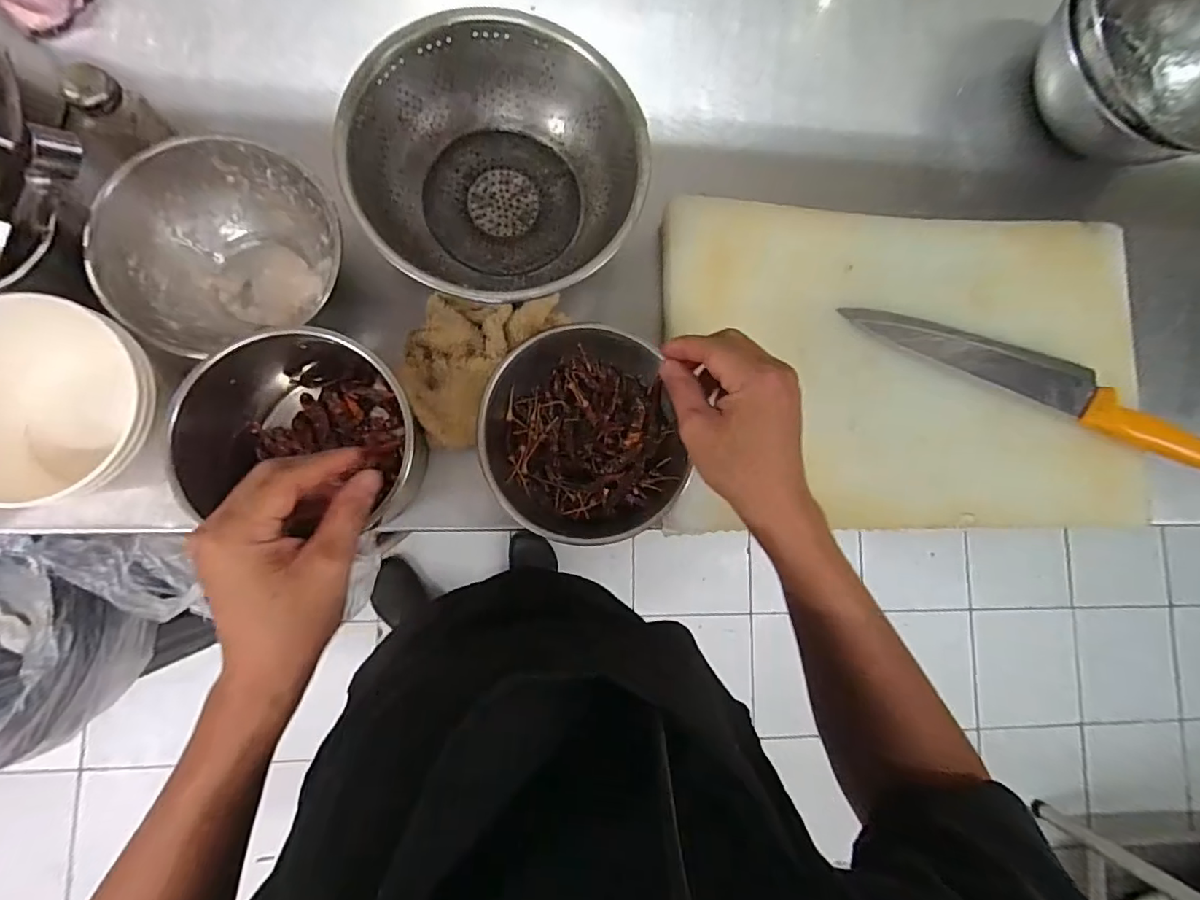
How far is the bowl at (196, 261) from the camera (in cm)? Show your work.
Edge pixels: (83, 248), (342, 248)
Real size ≈ 20.9 cm
Apparent size = 342 − 83 = 259 px
Focal length ≈ 540 px
Depth = focal length × real size / apparent size = 540 × 20.9 / 259 = 43.6 cm
